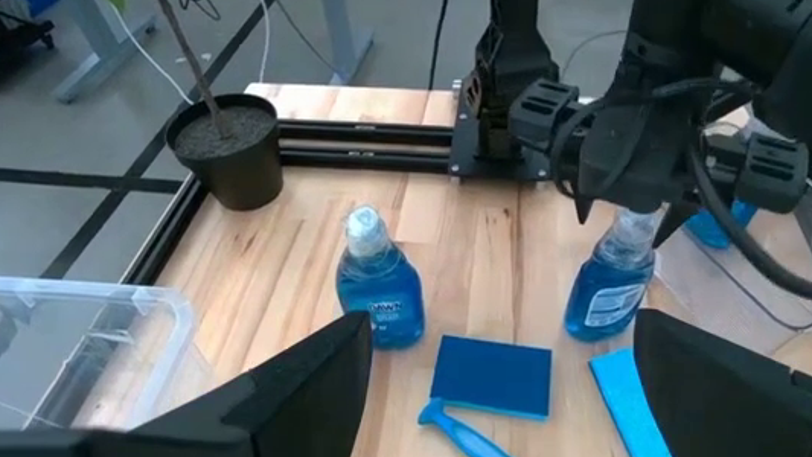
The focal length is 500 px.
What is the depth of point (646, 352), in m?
0.100
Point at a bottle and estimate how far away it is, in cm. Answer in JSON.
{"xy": [378, 282], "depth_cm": 39.6}
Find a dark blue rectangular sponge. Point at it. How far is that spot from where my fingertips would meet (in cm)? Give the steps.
Where the fingertips would meet: at (508, 336), depth ≈ 11.0 cm
Dark blue rectangular sponge: at (491, 373), depth ≈ 44.6 cm
Ahead = object depth − fingertip depth = 44.6 − 11.0 = 33.6 cm
Right of the fingertips ≈ 1.6 cm
Down from the fingertips ≈ 9.3 cm
Total distance = √(ahead² + right² + down²) = √(33.6² + 1.6² + 9.3²) = 34.9 cm
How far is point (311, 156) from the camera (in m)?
0.641
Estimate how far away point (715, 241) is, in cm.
54.6
